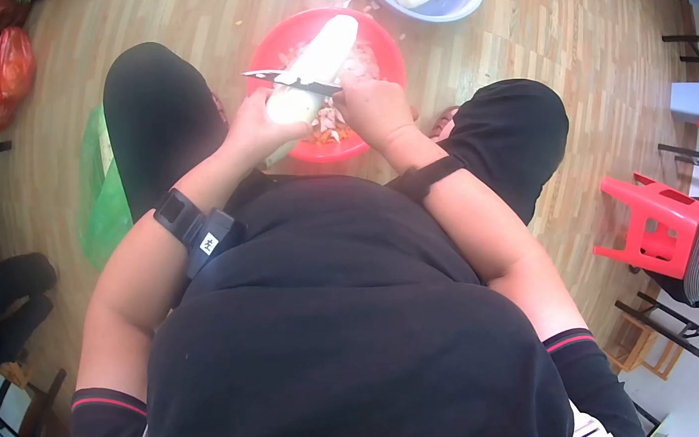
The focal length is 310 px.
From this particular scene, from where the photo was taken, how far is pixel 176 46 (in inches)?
22.14

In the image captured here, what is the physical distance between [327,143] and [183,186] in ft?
1.424

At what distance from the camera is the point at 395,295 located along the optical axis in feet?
0.572

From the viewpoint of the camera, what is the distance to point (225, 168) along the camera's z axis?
28.4 centimetres

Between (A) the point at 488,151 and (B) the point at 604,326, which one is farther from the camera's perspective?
(B) the point at 604,326

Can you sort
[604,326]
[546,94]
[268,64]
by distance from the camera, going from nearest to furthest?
[546,94], [268,64], [604,326]

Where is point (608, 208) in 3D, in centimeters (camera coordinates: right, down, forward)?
(108.5, -3.5, 96.2)

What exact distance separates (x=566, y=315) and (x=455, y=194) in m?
0.167

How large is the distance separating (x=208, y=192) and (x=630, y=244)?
1.329m

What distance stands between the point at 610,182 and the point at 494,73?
67.1 cm

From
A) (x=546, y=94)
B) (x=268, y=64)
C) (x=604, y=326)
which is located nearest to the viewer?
(x=546, y=94)

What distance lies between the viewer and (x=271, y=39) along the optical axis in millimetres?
519

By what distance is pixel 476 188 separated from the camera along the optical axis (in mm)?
303

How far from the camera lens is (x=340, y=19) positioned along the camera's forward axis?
384 millimetres

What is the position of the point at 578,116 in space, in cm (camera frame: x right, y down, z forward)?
(78.5, -36.0, 80.7)

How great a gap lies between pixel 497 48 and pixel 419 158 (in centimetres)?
64.7

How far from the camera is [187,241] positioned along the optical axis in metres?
0.258

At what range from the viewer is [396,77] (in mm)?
600

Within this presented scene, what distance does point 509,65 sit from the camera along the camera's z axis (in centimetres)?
71.4

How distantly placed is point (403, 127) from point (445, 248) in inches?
5.83

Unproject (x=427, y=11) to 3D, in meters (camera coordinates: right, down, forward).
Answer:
(0.179, -0.542, 0.652)

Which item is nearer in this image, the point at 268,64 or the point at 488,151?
the point at 488,151
